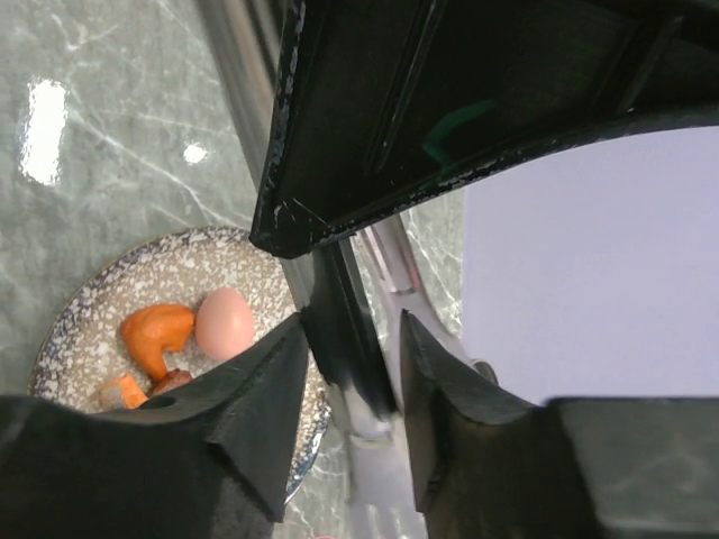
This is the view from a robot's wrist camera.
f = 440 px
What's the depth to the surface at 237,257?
Approximately 399 millimetres

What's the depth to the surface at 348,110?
Approximately 93 millimetres

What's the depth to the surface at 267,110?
Approximately 107 millimetres

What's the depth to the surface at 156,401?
Approximately 76 millimetres

